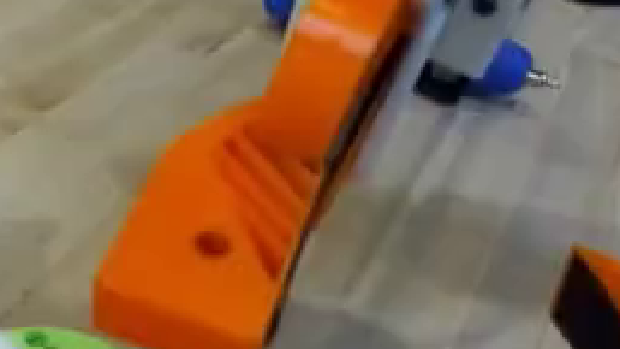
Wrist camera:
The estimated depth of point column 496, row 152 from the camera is 61 centimeters.
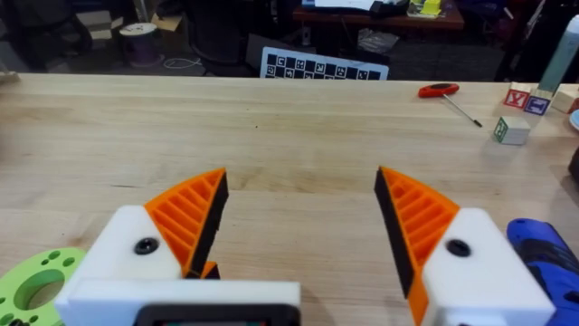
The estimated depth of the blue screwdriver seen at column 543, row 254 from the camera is 29 centimeters.
